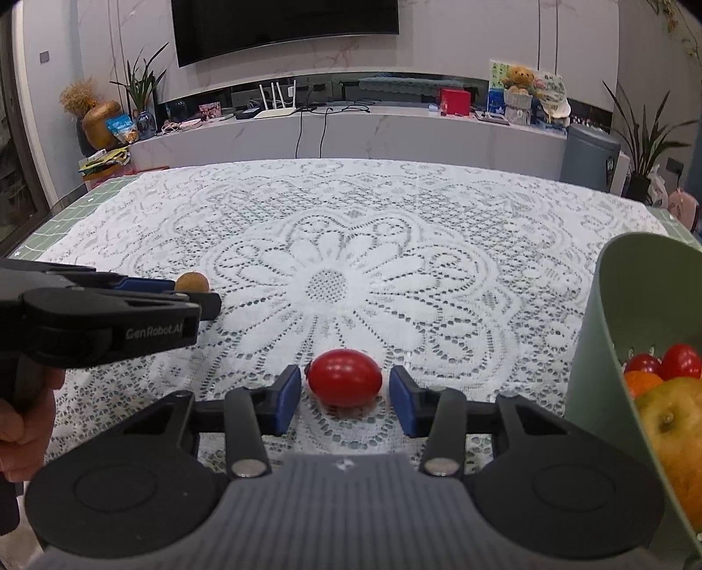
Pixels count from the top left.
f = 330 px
<question>how wide is the red tomato at (345, 379), more than 2 centimeters? True or false?</question>
<answer>True</answer>
<question>So how far away from us is the red tomato at (345, 379) in this picture?</question>
<answer>The camera is separated from the red tomato at (345, 379) by 13.5 centimeters.</answer>
<question>how far is it the brown fruit at (193, 282) to the red tomato at (345, 379)</question>
<answer>The brown fruit at (193, 282) and the red tomato at (345, 379) sit about 14.0 centimeters from each other.</answer>
<question>Tell me which of the brown fruit at (193, 282) and the potted plant at (140, 86) sits nearer to the lens.</question>
<answer>In this photo, of the brown fruit at (193, 282) and the potted plant at (140, 86), the one closer to the camera is the brown fruit.</answer>
